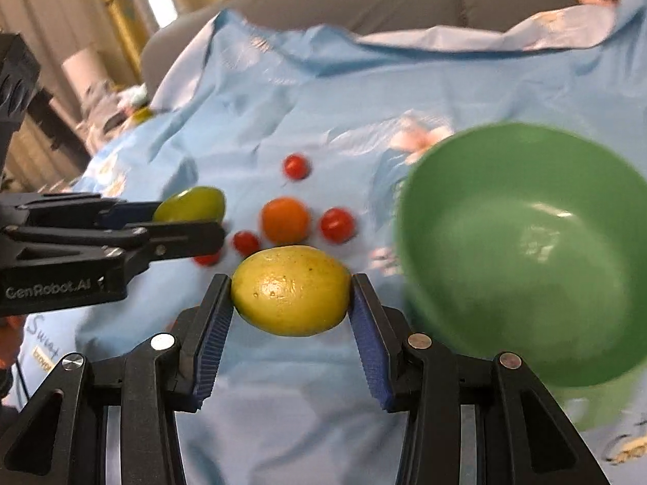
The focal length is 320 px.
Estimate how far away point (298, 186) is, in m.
0.350
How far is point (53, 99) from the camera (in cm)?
108.1
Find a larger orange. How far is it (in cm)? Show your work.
Pixel: (285, 219)
Opposite edges: (260, 220), (310, 220)
Size in pixels = 310 - 260 = 50 px
Actual size ~ 4.3 cm
Distance from the camera = focal length * actual size / size in pixels = 320 * 4.3 / 50 = 27.5 cm
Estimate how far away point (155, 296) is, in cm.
28.3
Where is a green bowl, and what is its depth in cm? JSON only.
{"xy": [534, 245], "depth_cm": 19.9}
